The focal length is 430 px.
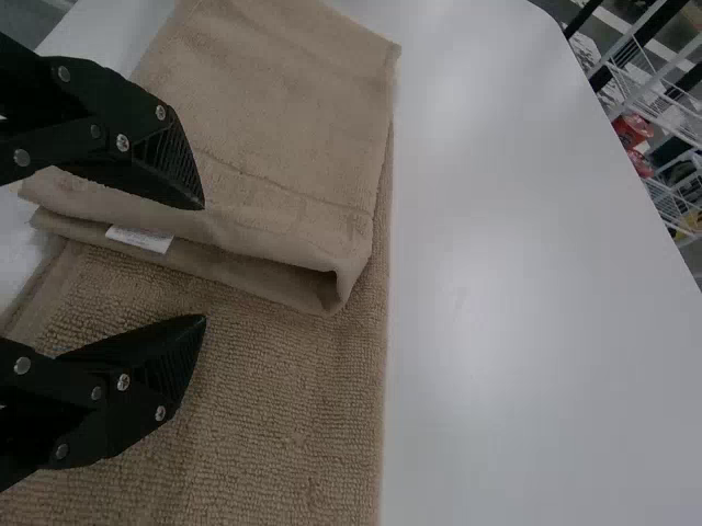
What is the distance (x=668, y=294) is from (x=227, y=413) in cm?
41.8

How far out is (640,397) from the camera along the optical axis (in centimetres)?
31.2

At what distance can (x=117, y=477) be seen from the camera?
160mm

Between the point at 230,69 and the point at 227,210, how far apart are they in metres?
0.14

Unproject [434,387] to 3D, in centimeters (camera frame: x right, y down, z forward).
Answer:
(4.5, 7.3, 24.7)

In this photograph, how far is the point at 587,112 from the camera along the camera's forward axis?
58.3 centimetres

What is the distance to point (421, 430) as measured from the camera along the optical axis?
0.750 ft

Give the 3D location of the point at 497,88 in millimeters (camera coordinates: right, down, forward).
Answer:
(166, -203, 505)

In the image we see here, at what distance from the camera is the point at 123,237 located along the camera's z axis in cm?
20.3

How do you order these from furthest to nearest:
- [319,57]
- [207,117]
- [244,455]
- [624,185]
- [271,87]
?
[624,185] → [319,57] → [271,87] → [207,117] → [244,455]

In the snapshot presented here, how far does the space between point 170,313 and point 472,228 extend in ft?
0.77

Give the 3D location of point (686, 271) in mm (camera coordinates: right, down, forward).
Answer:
(344, 11, 447)

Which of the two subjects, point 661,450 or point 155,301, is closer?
point 155,301

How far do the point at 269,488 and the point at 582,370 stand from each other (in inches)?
9.21

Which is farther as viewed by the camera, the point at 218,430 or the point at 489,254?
the point at 489,254

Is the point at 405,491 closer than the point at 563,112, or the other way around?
the point at 405,491

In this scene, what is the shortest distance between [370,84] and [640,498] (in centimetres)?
35.3

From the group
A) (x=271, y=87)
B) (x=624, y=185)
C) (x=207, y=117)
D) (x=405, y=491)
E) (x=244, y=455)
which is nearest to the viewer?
(x=244, y=455)

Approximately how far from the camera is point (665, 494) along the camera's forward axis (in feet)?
0.89

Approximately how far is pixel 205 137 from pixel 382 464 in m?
0.21

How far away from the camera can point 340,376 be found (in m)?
0.21

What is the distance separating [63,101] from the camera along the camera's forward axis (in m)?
0.11

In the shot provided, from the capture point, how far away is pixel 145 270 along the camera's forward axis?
0.674 feet
